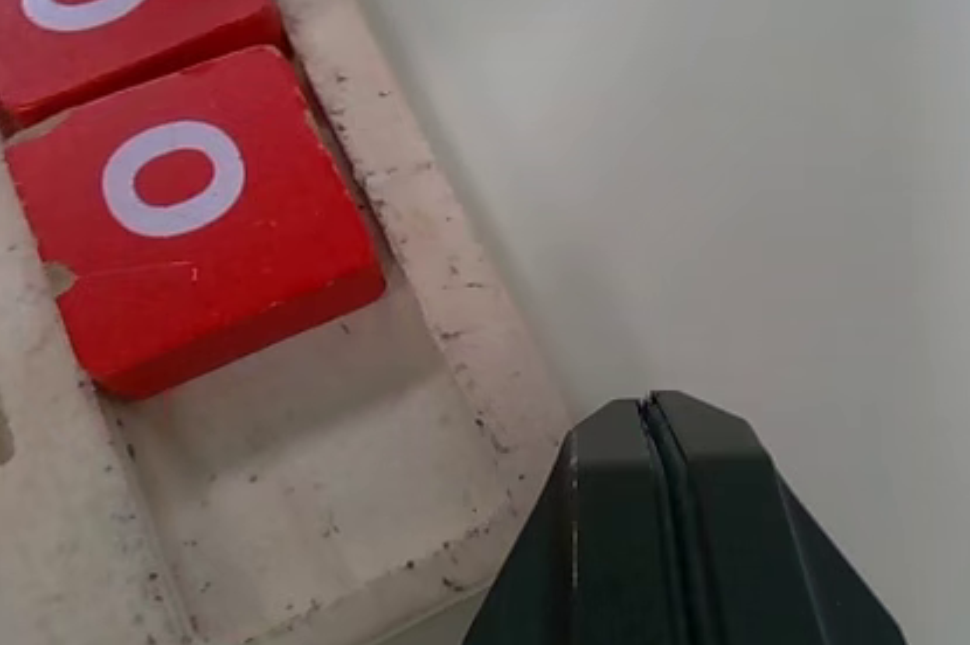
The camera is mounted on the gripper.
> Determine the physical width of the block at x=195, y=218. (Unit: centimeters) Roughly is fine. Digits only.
3
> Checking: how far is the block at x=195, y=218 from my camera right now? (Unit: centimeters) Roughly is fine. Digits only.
10
